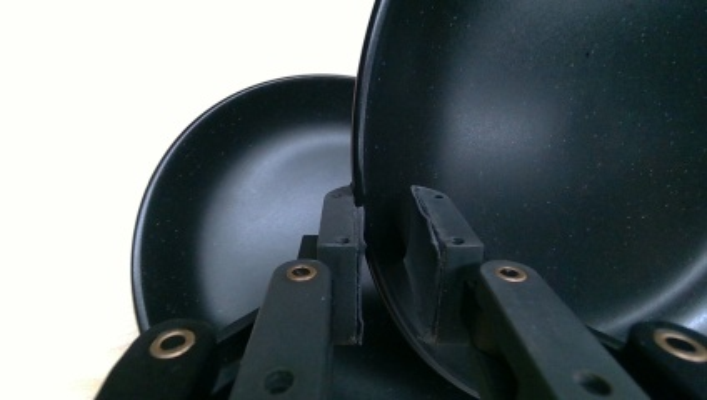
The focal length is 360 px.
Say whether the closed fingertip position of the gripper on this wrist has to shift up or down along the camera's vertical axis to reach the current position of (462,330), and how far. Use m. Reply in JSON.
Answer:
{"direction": "down", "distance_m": 0.022}

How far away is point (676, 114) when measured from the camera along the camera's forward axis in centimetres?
15.6

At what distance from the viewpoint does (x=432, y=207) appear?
0.092m

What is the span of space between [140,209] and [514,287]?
0.142m

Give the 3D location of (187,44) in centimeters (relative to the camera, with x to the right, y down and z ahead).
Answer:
(-11.5, -10.8, 25.1)

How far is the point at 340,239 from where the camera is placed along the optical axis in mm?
78

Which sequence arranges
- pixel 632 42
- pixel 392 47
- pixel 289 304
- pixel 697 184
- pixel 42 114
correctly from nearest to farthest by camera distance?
1. pixel 289 304
2. pixel 392 47
3. pixel 632 42
4. pixel 697 184
5. pixel 42 114

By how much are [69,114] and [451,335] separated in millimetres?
228

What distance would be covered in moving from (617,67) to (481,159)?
0.070 metres

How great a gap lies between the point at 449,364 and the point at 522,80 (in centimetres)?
10.3

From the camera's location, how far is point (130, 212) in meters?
0.183

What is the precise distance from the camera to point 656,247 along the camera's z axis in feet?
0.531

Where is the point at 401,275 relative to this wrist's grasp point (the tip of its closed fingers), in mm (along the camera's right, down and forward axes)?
(4, 16, -8)

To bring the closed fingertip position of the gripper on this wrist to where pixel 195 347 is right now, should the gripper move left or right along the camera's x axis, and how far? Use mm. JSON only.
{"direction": "left", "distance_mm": 35}

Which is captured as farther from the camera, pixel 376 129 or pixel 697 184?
pixel 697 184

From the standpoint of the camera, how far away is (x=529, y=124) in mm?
141

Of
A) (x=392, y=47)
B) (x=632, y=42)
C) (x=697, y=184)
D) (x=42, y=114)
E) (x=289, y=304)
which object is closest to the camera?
(x=289, y=304)

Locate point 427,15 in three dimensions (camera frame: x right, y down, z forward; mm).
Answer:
(23, -54, 106)

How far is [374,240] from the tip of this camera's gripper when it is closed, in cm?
1.3

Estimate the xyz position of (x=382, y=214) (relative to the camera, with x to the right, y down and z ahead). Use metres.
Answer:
(0.009, 0.004, 0.105)

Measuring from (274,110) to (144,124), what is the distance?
0.260ft

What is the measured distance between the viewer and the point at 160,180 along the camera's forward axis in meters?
0.155

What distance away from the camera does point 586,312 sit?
15.5 centimetres

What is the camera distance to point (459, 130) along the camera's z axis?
0.130 meters

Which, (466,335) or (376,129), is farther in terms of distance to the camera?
(376,129)

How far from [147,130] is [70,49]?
75 mm

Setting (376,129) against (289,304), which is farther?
(376,129)
